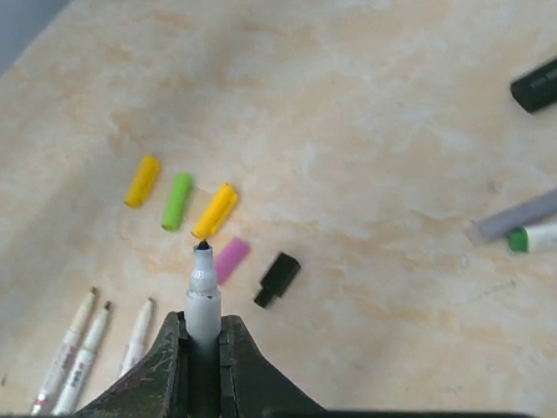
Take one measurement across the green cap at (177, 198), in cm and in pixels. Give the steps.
Actual size ≈ 4.3 cm
Edges: (168, 229), (186, 173)
Size in the image = √((186 − 168)² + (229 − 173)²) = 59 px
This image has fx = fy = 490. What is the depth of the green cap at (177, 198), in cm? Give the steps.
Distance from the camera = focal length × actual size / size in the image = 490 × 4.3 / 59 = 35.7 cm
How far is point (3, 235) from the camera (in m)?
0.401
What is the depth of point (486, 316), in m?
0.241
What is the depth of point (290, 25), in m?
0.382
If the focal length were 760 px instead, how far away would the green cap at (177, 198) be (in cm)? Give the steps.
Distance from the camera = focal length × actual size / size in the image = 760 × 4.3 / 59 = 55.4 cm
